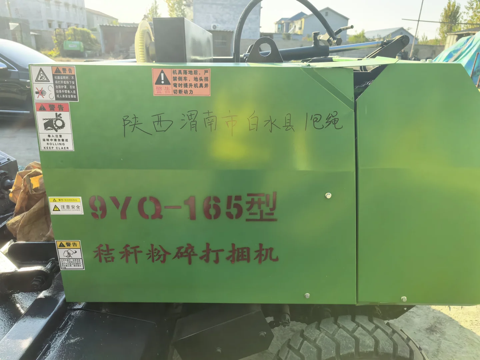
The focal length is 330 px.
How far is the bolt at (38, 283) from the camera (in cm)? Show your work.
Opposite edges: (38, 275), (38, 291)
Actual size ≈ 4.7 cm
Apparent size = 291 − 275 = 16 px
Depth = focal length × actual size ÷ apparent size = 330 × 4.7 ÷ 16 = 96.9 cm
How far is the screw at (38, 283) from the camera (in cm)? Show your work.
Opposite edges: (37, 275), (37, 291)
Actual size ≈ 4.7 cm
Apparent size = 291 − 275 = 16 px
Depth = focal length × actual size ÷ apparent size = 330 × 4.7 ÷ 16 = 96.9 cm
